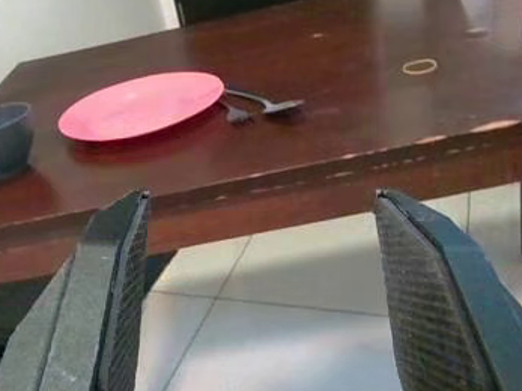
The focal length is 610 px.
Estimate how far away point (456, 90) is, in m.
0.604
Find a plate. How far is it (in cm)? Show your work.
Pixel: (146, 104)
Edge pixels: (59, 127), (223, 85)
Apparent size = sqrt((223 - 59)**2 + (127 - 85)**2) = 169 px
Actual size ~ 20.8 cm
Depth = focal length * actual size / apparent size = 610 * 20.8 / 169 = 75.1 cm
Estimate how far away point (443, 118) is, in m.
0.556
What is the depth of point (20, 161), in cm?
67.2
